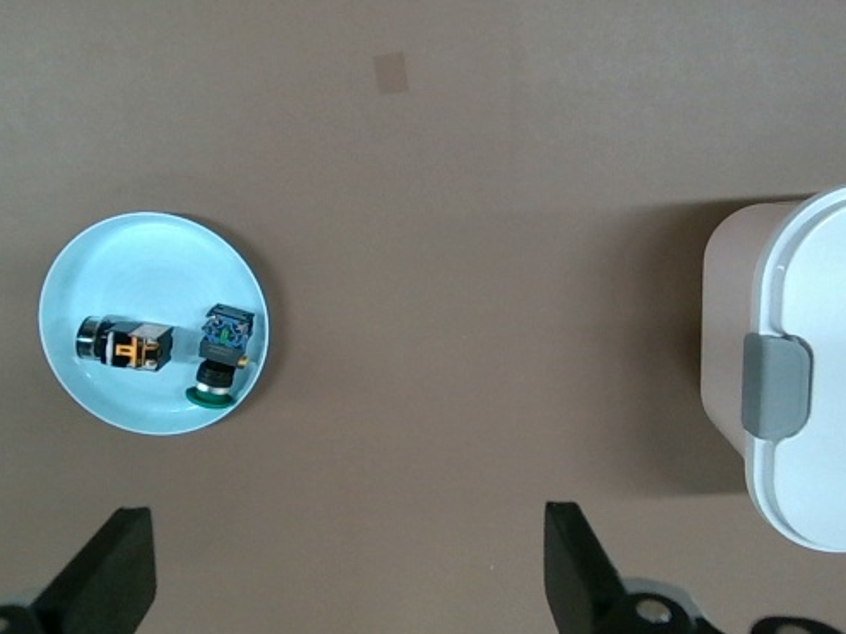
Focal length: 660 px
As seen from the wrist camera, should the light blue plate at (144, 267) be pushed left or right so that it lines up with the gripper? Right.
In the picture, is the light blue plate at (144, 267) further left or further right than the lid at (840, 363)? Left.
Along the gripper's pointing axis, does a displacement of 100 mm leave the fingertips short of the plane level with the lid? Yes.
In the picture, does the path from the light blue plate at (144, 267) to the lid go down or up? Down.
